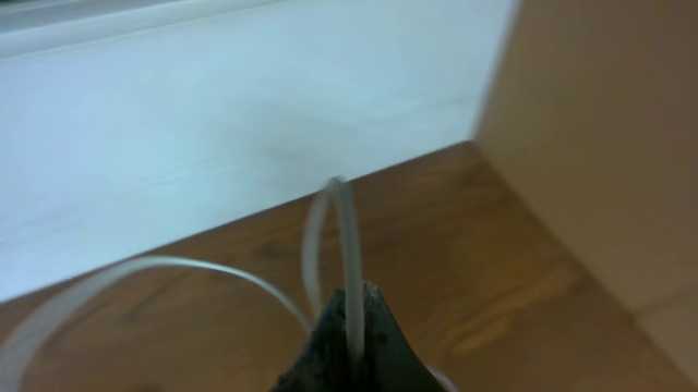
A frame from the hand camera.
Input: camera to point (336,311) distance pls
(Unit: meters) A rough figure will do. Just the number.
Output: 0.08
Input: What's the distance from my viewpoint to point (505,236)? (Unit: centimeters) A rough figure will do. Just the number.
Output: 62
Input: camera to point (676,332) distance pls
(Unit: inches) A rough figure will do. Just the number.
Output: 19
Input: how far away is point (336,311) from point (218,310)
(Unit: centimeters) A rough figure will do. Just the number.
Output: 51
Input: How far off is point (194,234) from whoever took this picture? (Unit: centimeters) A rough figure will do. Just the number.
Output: 61
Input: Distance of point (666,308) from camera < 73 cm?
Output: Yes.
